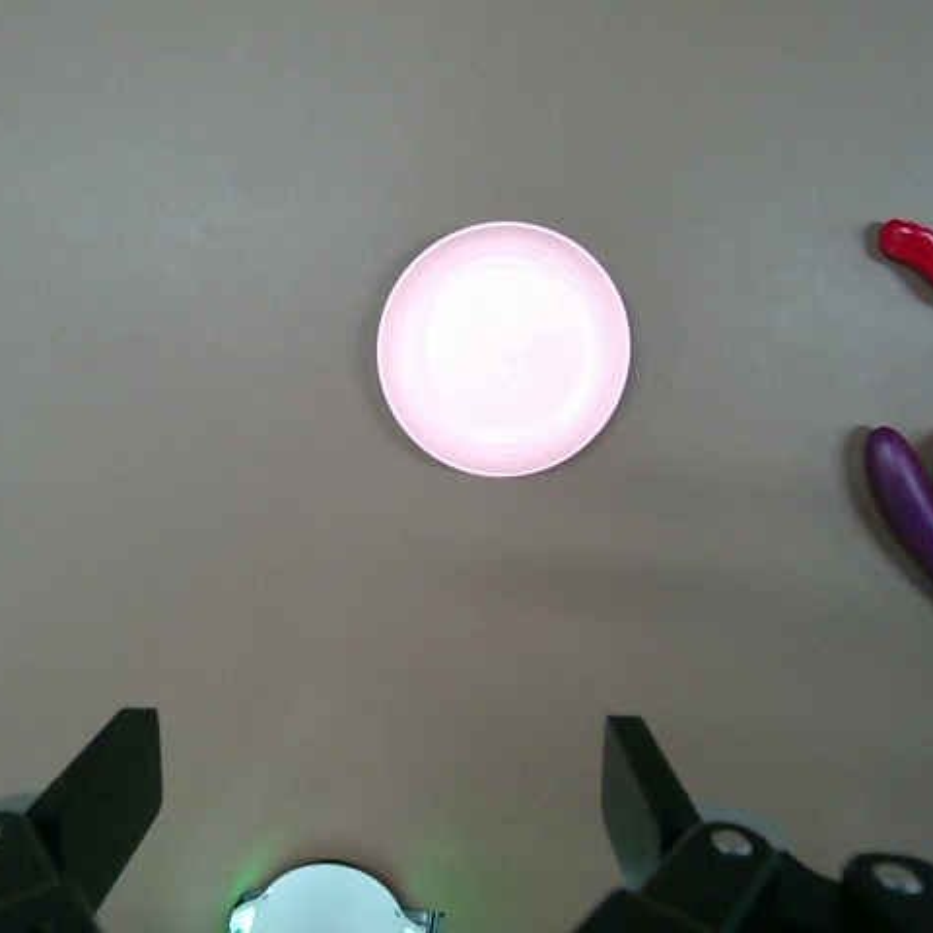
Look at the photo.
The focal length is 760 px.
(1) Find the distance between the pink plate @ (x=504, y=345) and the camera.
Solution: Its depth is about 60.7 cm.
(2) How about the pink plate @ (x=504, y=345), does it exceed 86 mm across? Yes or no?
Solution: Yes
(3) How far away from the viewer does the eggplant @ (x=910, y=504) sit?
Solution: Roughly 59.7 cm.
